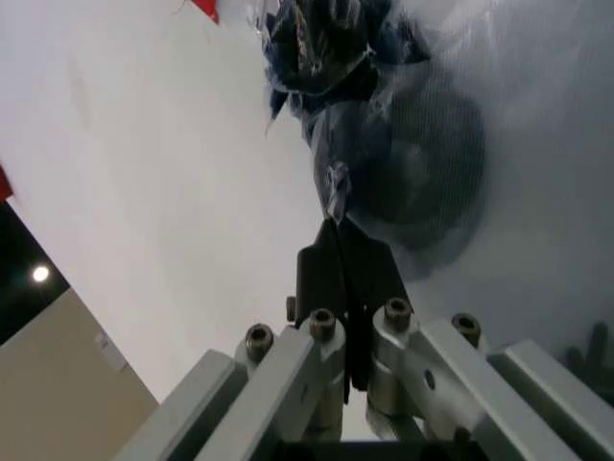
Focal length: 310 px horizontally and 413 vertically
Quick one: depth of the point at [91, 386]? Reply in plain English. In this image, the depth of the point at [91, 386] is roughly 183.9 cm.
